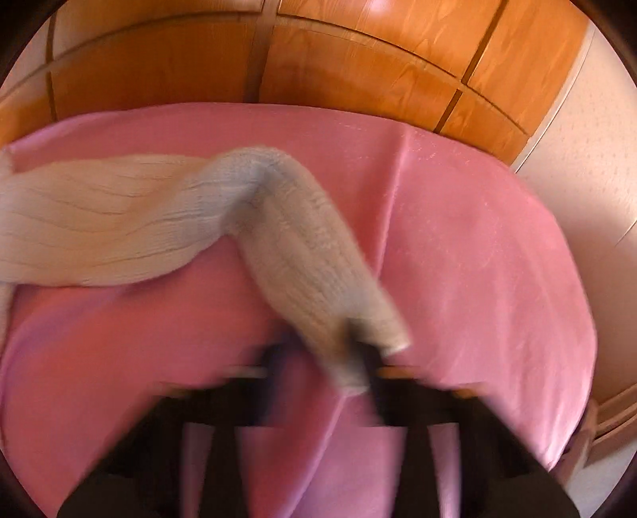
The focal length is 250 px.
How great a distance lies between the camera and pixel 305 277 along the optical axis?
13.3 centimetres

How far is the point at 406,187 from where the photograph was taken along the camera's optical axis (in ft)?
0.748

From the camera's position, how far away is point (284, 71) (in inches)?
11.26

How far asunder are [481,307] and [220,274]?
0.208 m

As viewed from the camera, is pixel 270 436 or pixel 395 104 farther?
pixel 395 104

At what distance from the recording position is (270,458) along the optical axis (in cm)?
9.6

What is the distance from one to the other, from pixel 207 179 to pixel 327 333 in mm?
110

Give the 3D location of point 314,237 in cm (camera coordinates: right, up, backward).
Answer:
(-0.2, 1.7, -13.7)

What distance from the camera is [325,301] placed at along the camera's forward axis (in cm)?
12.6

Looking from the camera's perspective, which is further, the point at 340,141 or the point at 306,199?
the point at 340,141

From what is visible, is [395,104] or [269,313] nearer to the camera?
[269,313]

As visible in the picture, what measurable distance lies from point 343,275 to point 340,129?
21.3cm

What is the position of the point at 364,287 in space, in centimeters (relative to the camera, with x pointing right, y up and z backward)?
(2.5, -1.0, -13.0)

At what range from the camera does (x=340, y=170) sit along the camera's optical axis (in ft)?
0.708

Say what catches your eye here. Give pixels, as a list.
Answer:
- cream wall (589, 159)

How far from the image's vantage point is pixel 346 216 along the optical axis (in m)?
0.191

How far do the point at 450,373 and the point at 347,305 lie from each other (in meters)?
0.100

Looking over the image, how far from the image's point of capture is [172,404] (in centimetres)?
6.0
